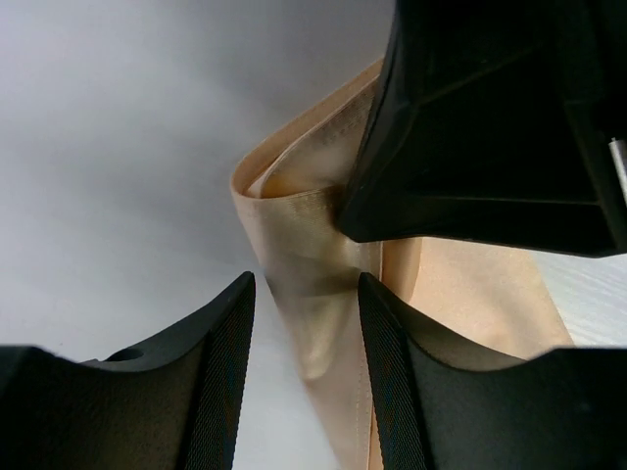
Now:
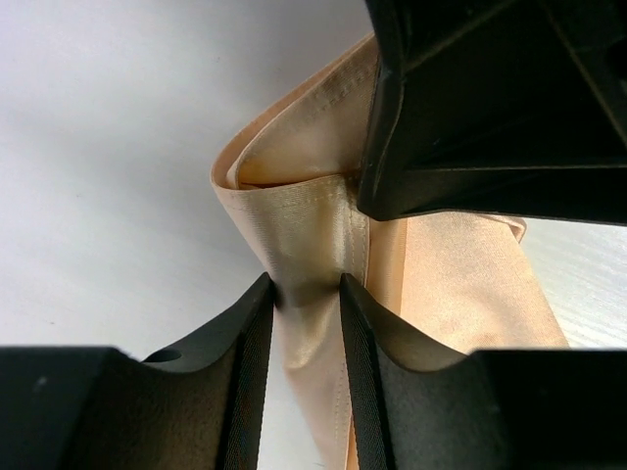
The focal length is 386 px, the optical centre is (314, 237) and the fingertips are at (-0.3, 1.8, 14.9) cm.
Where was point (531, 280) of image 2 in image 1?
[539, 286]
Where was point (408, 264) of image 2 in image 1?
[422, 272]
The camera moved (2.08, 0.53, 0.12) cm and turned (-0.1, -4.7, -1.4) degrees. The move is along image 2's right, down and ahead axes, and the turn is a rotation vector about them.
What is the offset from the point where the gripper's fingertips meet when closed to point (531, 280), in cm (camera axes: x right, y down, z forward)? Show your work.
Same point in image 1: (539, 286)
Lens distortion: small
With the camera's turn undone = (539, 286) rotated by (0.1, 4.7, 1.4) degrees = (582, 294)
Parallax in x = 582 - 531 = 51 px
Pixels from centre = 582 - 314 = 268 px
Depth = (focal length * move right - pixels from centre * move ahead) / parallax = (386 * 2.08 - 268 * 0.12) / 51 = (802.88 - 32.16) / 51 = 770.72 / 51 = 15.1 cm
Right of the camera = (x - centre x) * depth / focal length = (531 - 314) * 15.1 / 386 = 8.5 cm
Down from the camera = (y - centre y) * depth / focal length = (280 - 237) * 15.1 / 386 = 1.7 cm
From the fingertips = (right, down, depth) - fingertips = (8.5, 1.7, 15.1) - (-0.3, 1.8, 14.9) = (8.8, -0.1, 0.2) cm
Between the fingers? no
